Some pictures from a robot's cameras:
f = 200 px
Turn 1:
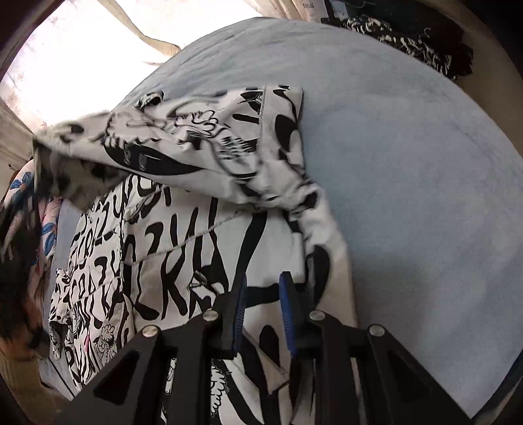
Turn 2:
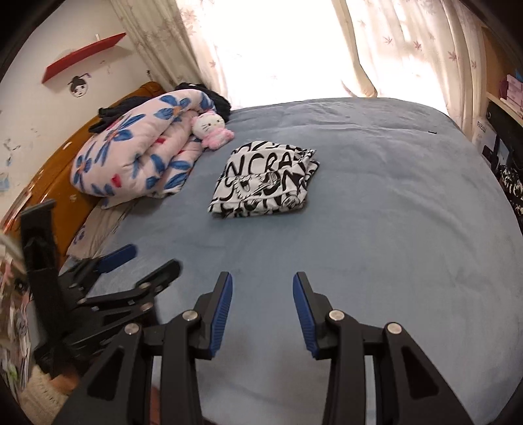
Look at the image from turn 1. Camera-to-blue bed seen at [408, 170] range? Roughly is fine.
The z-distance from the camera to the blue bed seen at [408, 170] is 15 cm.
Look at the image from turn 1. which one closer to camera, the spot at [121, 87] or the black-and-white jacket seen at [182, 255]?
Of the spot at [121, 87] and the black-and-white jacket seen at [182, 255], the one in front from the camera's view is the black-and-white jacket seen at [182, 255].
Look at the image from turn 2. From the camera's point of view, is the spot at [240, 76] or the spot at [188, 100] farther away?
Of the spot at [188, 100] and the spot at [240, 76], the one farther from the camera is the spot at [240, 76].
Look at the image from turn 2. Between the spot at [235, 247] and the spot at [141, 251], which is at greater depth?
Of the spot at [235, 247] and the spot at [141, 251], the one with the larger depth is the spot at [141, 251].
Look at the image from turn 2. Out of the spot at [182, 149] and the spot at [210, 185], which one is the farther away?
Of the two, the spot at [182, 149] and the spot at [210, 185], the farther is the spot at [182, 149].
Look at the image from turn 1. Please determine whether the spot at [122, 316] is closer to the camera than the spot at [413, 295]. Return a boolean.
false
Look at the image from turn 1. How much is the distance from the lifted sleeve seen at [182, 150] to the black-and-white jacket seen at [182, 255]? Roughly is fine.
The segment joining the lifted sleeve seen at [182, 150] and the black-and-white jacket seen at [182, 255] has a length of 12 cm.
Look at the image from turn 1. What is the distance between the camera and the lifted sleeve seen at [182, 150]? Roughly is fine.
The distance from the camera to the lifted sleeve seen at [182, 150] comes out to 14 cm.
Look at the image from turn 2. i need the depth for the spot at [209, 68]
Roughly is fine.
The depth of the spot at [209, 68] is 100 cm.
